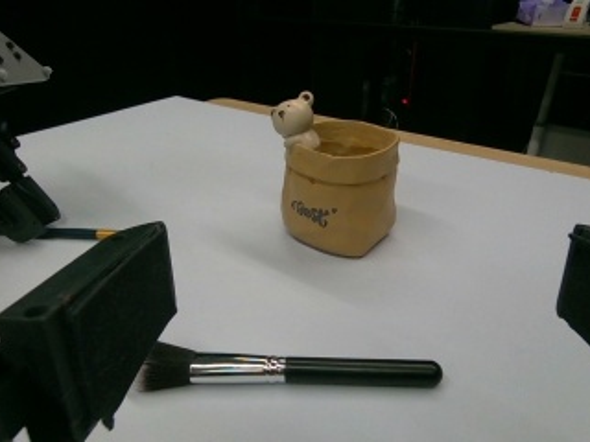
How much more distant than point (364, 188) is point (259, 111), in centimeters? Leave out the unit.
43.7
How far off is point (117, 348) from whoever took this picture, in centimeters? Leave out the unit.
7.1
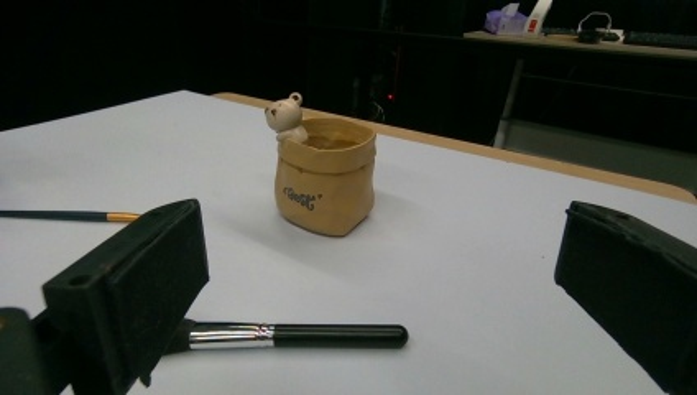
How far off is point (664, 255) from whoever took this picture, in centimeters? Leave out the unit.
6.2
